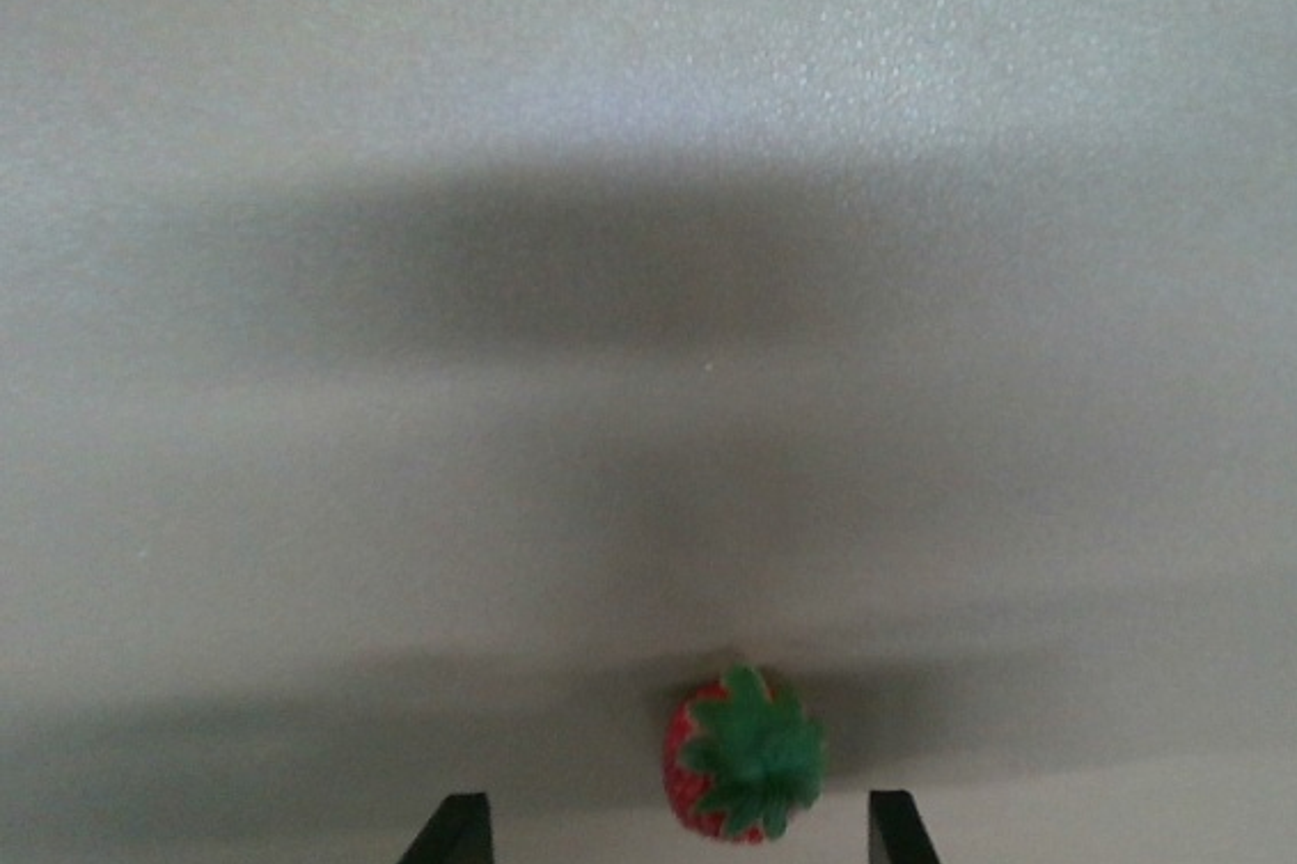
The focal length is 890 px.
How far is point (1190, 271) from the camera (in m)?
0.151
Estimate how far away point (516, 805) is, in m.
0.195
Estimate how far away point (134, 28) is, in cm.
14.1
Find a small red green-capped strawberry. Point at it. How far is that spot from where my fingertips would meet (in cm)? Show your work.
Where the fingertips would meet: at (680, 832), depth ≈ 16.4 cm
Small red green-capped strawberry: at (745, 748), depth ≈ 16.9 cm
Forward = object depth - fingertip depth = 16.9 - 16.4 = 0.5 cm
Right of the fingertips ≈ 1.2 cm
Down from the fingertips ≈ -1.4 cm
Distance = √(forward² + right² + down²) = √(0.5² + 1.2² + (-1.4)²) = 1.9 cm
